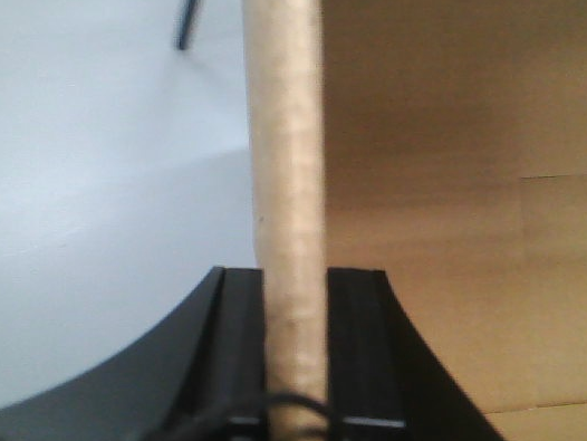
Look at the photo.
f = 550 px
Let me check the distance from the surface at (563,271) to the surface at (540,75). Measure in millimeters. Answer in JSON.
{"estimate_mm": 114}
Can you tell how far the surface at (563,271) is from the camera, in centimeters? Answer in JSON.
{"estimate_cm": 32.0}
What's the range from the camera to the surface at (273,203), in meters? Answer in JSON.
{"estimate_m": 0.098}
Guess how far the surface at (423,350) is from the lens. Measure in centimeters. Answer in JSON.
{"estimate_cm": 9.2}
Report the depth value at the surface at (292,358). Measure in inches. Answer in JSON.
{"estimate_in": 3.6}
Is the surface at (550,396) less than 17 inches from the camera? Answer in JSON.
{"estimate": true}
